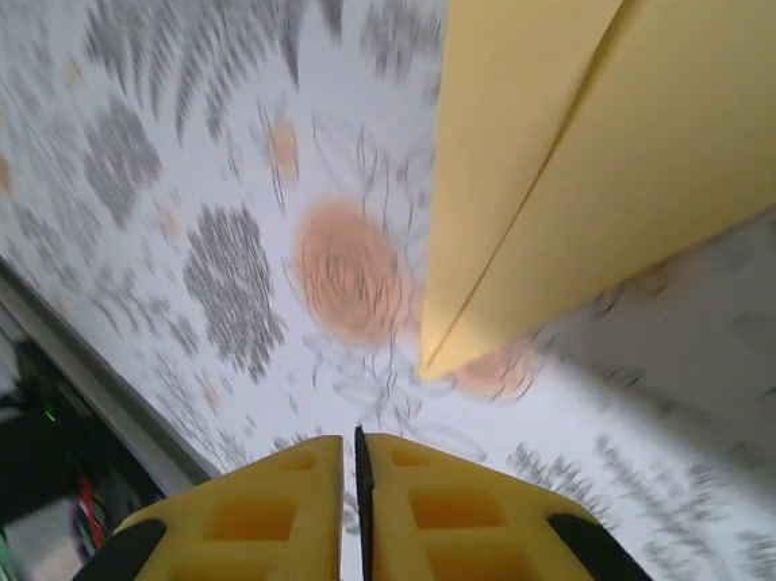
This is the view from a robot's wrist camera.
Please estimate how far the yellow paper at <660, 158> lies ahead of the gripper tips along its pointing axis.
17 mm
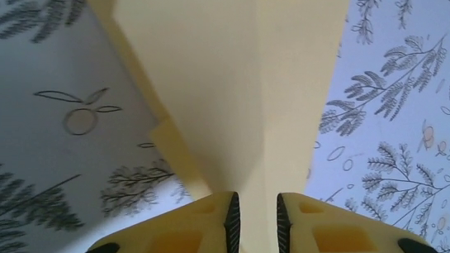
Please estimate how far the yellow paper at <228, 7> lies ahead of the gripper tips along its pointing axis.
46 mm
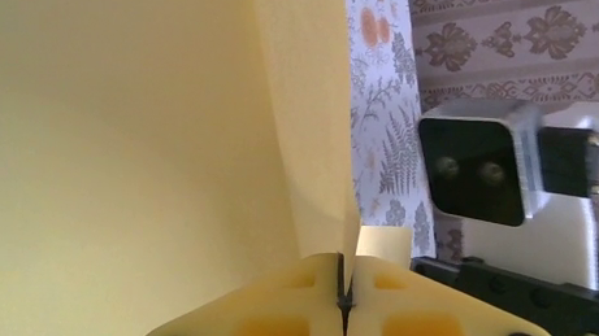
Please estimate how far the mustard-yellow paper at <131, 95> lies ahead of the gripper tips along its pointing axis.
93 mm
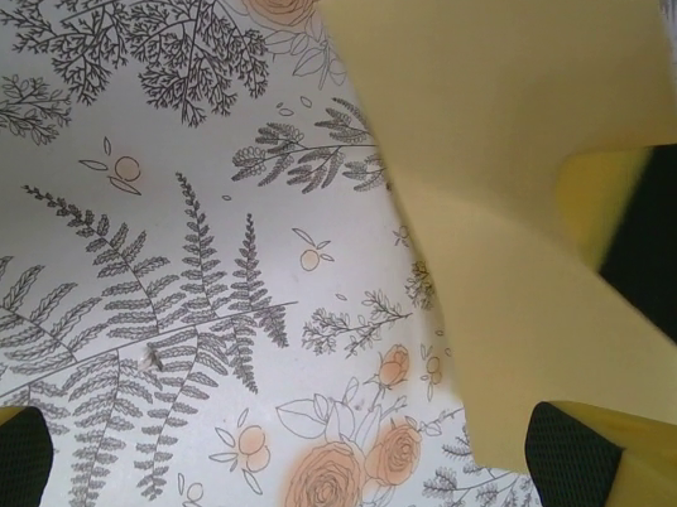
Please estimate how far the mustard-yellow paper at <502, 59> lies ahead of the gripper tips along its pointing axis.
103 mm
